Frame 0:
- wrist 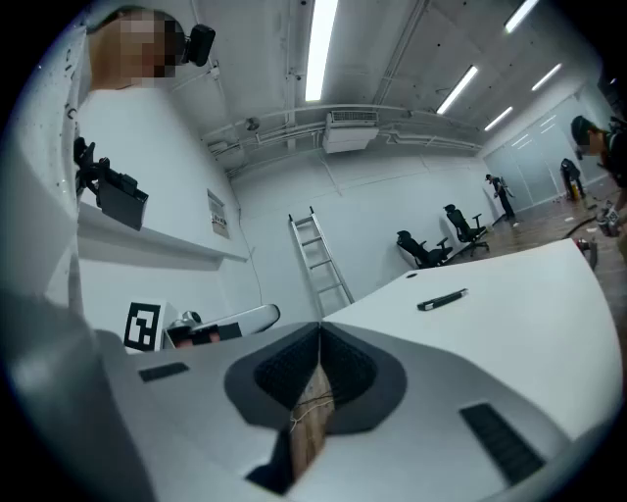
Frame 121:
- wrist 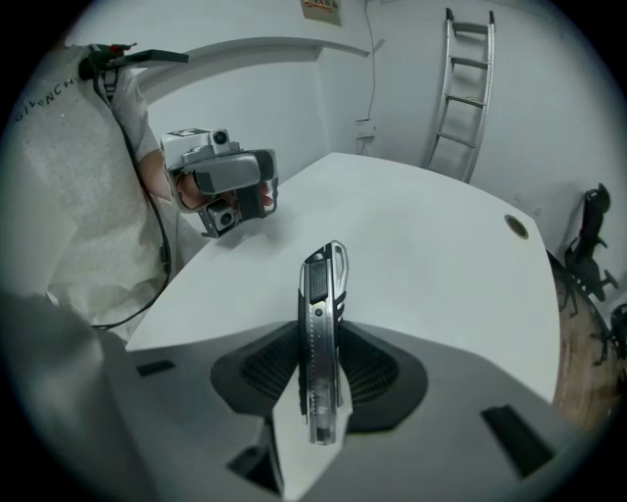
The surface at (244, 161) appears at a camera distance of 0.11 m.
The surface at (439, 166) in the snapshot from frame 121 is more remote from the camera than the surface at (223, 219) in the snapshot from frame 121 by 1.08 m.
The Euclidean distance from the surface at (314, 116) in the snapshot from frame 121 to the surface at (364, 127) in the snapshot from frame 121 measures 0.77 m.
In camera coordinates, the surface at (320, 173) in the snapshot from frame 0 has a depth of 2.65 m.
